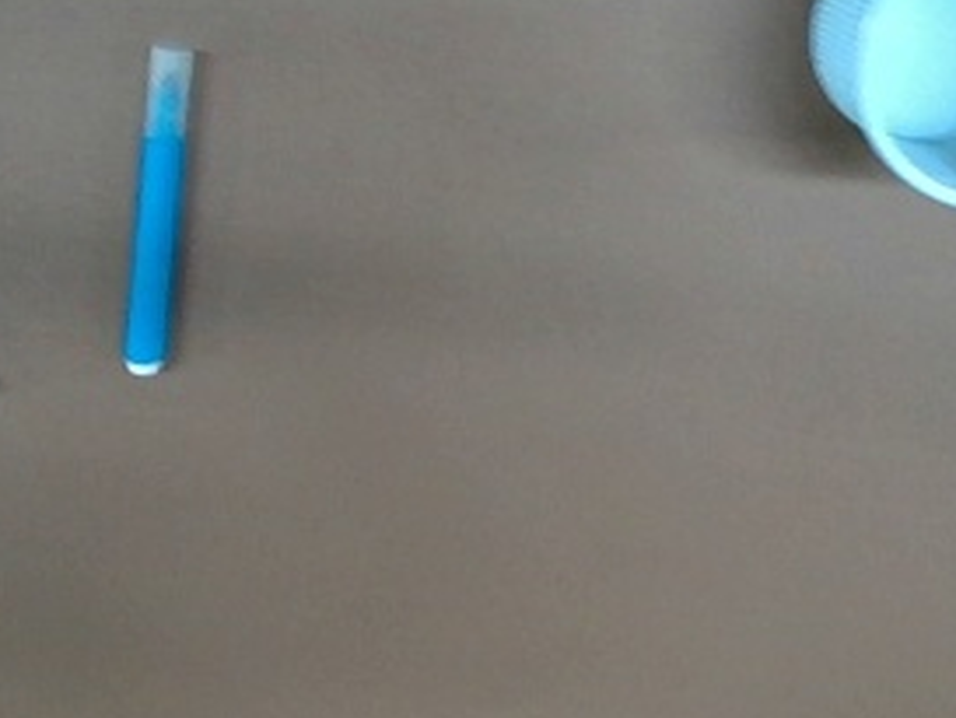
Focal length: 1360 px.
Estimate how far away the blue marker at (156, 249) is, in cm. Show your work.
Physical size ≈ 13.1 cm
Edges: (146, 376), (172, 48)
Apparent size = √((172 − 146)² + (376 − 48)²) = 329 px
Distance = focal length × physical size ÷ apparent size = 1360 × 13.1 ÷ 329 = 54.2 cm
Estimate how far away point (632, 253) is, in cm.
52.7
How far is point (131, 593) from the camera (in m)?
0.59
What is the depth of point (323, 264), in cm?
53.7
